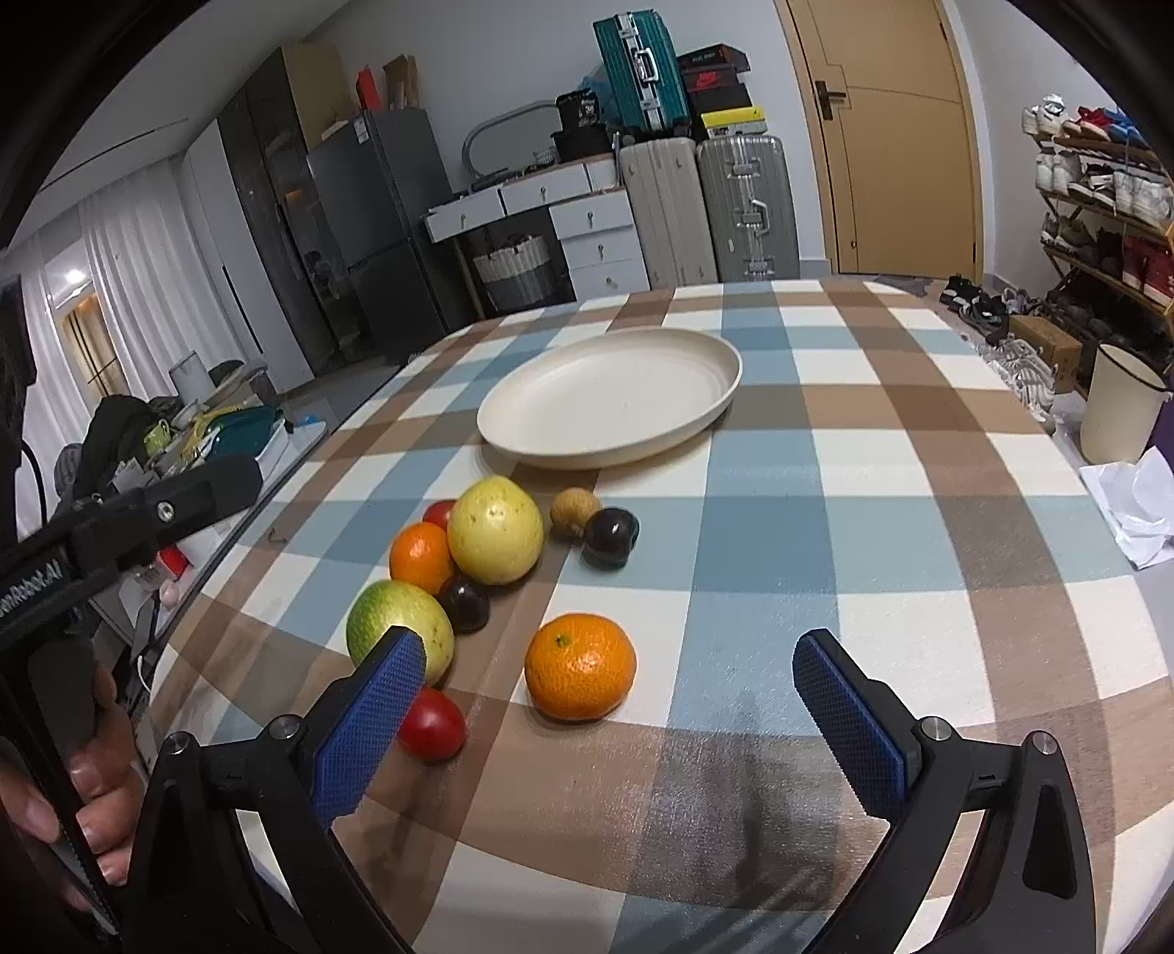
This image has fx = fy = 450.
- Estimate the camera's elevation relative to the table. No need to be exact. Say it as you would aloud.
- one hundred sixty-three millimetres
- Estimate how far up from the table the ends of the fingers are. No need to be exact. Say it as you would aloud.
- fifty-three millimetres
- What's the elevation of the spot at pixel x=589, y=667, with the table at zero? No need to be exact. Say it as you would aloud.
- twenty-nine millimetres
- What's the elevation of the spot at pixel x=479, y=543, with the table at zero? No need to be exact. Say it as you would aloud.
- thirty-seven millimetres
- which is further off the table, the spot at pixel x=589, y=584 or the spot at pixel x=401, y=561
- the spot at pixel x=401, y=561
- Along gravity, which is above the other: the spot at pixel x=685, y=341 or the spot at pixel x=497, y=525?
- the spot at pixel x=497, y=525
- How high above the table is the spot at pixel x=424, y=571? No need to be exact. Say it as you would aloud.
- twenty-nine millimetres
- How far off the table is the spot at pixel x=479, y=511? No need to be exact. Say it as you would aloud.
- forty-six millimetres
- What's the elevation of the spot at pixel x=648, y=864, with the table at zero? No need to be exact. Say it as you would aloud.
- zero millimetres
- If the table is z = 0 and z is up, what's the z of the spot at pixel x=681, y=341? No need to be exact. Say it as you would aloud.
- nineteen millimetres
